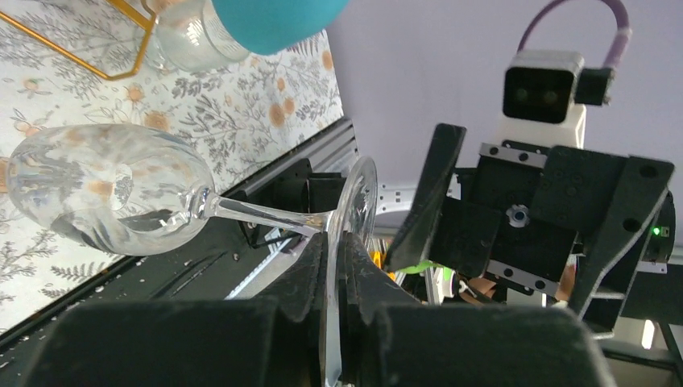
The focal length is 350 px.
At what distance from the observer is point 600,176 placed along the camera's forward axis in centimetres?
19.9

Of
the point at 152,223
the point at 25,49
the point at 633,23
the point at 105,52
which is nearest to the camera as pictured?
the point at 152,223

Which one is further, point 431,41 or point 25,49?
point 431,41

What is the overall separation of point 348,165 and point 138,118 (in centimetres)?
49.3

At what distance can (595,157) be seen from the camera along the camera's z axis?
201mm

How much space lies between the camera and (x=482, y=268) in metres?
0.23

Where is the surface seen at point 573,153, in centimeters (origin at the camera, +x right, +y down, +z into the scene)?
(13.9, -2.6, 20.8)

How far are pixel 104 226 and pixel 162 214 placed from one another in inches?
0.94

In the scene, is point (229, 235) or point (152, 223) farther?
point (229, 235)

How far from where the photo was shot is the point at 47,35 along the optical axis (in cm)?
30.6

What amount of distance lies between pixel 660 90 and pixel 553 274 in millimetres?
558

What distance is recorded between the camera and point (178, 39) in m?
0.33

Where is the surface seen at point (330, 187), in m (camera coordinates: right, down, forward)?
(-0.018, -0.014, 0.491)

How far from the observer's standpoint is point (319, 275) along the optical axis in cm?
9.4

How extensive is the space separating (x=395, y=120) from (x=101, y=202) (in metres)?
0.69

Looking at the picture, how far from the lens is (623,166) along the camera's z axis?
19.2 centimetres

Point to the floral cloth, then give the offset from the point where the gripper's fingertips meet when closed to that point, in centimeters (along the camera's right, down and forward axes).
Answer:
(266, 113), offset (-12.2, -15.5, 41.3)

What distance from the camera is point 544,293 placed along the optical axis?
221 mm
